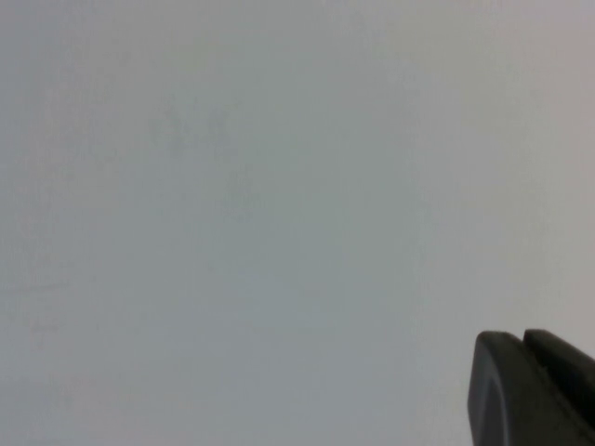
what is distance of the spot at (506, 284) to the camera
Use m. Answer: 0.428 metres
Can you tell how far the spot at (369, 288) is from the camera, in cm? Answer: 42.4 centimetres
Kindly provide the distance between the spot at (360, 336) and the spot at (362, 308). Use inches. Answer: 0.9 inches
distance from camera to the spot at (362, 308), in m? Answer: 0.426 metres
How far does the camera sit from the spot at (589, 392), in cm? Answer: 8.6 centimetres
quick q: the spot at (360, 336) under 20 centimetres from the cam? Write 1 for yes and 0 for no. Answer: 0
